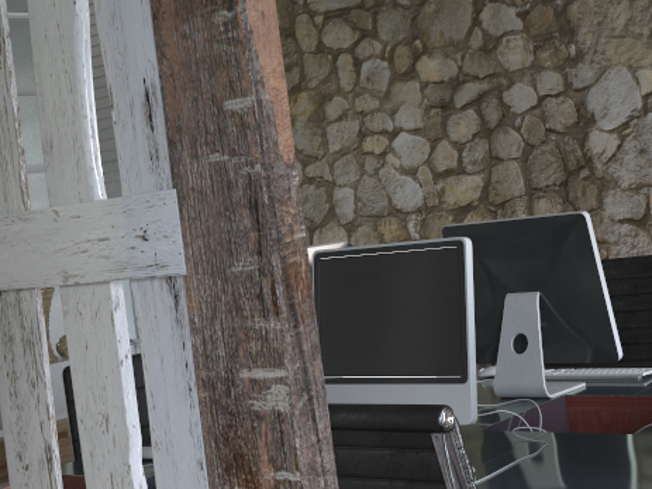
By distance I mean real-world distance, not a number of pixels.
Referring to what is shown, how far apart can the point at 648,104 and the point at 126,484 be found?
117 inches

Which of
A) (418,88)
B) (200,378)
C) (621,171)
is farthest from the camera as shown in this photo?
(418,88)

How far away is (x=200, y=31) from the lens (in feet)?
5.48

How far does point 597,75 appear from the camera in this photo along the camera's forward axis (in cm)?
448

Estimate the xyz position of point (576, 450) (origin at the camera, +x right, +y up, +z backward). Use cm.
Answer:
(55, -44, -275)

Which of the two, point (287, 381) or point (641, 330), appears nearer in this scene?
point (287, 381)

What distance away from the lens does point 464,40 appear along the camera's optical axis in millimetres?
4865

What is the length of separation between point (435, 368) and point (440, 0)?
7.85 feet

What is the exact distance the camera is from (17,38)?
205 inches

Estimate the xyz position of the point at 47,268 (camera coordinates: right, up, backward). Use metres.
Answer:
(-0.43, -0.03, -1.96)

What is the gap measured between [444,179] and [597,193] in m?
0.71

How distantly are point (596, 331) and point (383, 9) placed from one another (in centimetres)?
219

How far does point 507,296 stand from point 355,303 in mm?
603

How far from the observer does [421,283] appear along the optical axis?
9.59ft

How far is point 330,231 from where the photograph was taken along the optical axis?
17.9ft

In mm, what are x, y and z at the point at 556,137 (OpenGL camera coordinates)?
(869, 401, -4640)

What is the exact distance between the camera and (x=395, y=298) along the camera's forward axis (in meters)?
2.98

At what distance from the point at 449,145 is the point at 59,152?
3.19 meters

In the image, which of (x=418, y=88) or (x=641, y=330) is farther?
(x=418, y=88)

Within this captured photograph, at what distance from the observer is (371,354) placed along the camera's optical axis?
3020 mm

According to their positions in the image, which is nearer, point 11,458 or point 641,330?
point 11,458

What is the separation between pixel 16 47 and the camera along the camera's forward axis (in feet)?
17.0

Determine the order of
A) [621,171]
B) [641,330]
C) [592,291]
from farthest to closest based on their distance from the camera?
[621,171] > [641,330] > [592,291]
